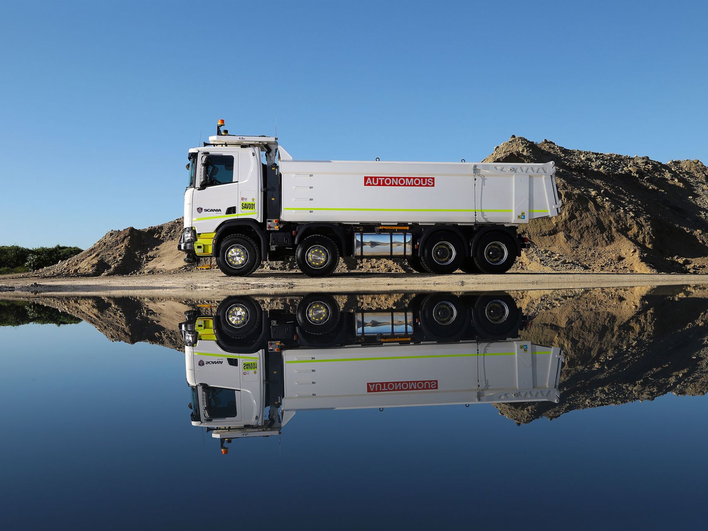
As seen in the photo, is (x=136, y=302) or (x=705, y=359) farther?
(x=136, y=302)

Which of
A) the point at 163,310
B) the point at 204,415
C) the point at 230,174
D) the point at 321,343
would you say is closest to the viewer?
the point at 204,415

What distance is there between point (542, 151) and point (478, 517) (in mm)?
37232

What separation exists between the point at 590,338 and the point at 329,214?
11385 millimetres

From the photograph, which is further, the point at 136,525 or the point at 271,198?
the point at 271,198

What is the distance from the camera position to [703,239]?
3426cm

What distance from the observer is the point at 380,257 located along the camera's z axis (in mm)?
18080

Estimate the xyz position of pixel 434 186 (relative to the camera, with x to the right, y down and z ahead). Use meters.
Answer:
(2.54, -2.52, 17.63)

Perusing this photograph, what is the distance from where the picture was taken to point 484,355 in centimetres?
565

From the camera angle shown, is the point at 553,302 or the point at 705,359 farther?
the point at 553,302

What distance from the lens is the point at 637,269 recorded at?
2675 cm

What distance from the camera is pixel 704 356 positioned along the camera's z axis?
566 centimetres

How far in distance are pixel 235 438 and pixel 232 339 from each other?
132 inches

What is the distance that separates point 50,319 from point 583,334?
8.64 metres

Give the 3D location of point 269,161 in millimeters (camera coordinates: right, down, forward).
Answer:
(-2654, -3282, 17273)

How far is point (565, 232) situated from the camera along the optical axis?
30.2m

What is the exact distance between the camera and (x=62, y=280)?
22837mm

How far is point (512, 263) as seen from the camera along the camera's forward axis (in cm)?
1895

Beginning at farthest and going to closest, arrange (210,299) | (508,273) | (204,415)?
(508,273) → (210,299) → (204,415)

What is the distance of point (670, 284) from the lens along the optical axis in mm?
17468

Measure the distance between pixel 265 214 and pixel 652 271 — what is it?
19.3 meters

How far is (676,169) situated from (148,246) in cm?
4202

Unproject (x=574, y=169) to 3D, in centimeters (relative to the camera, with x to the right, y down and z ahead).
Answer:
(1409, -617, 3568)
